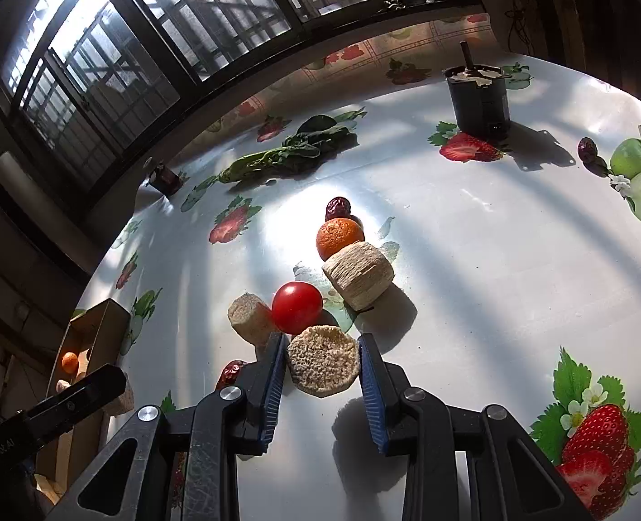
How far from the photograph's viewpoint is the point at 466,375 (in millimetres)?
111

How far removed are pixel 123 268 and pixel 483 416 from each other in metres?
0.57

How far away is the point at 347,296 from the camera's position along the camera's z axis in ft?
0.49

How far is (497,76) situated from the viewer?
0.565ft

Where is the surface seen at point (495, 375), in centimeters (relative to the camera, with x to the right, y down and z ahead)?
(8.3, 5.3, 10.4)

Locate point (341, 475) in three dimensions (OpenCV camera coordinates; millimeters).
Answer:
(11, 104, 105)

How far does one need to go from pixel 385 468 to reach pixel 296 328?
0.306 feet

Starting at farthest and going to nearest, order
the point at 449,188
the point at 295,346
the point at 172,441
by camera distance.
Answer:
the point at 449,188 > the point at 295,346 > the point at 172,441

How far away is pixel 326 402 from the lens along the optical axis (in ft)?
0.44

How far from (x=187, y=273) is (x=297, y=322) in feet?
0.61

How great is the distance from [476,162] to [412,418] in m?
0.21

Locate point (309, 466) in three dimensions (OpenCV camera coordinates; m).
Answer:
(-0.005, 0.106, 0.114)

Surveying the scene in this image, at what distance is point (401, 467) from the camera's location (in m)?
0.10

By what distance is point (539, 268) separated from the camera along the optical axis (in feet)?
0.40

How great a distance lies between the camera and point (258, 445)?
63 mm

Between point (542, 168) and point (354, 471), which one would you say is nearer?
point (354, 471)

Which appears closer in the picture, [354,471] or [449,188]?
[354,471]

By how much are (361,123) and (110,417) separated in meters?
0.47

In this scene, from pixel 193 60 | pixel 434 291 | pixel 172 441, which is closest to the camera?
pixel 172 441

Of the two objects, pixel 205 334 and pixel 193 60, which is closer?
pixel 205 334

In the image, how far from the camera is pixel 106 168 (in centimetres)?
144.4

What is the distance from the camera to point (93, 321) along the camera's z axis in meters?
0.32

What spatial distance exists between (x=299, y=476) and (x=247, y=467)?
0.116 feet
